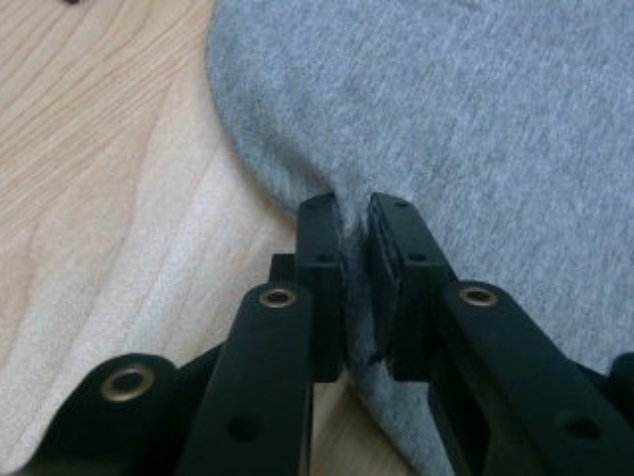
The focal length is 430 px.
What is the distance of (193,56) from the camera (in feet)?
0.446

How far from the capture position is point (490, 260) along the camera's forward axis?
9.9 centimetres

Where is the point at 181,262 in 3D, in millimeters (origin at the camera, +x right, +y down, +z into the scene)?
(-35, 6, 112)

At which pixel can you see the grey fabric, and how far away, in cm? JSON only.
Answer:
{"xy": [520, 129], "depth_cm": 11.4}

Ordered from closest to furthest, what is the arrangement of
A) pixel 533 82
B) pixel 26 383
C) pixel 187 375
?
pixel 187 375 < pixel 26 383 < pixel 533 82

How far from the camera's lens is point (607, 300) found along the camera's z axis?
0.318ft

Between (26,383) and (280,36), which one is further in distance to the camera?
(280,36)

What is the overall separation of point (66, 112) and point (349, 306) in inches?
4.01

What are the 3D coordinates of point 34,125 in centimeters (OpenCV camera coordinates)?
(-8.2, -3.2, 12.5)

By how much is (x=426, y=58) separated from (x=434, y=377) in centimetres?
9.2

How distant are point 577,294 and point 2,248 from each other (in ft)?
0.466

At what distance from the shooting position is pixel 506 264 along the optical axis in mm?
99

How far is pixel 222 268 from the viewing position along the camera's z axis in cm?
11.2

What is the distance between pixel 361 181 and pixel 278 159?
21mm

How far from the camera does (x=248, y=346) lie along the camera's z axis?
62 mm

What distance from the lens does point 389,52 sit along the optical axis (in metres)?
0.125

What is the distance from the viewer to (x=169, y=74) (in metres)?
0.133

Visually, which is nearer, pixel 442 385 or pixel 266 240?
pixel 442 385
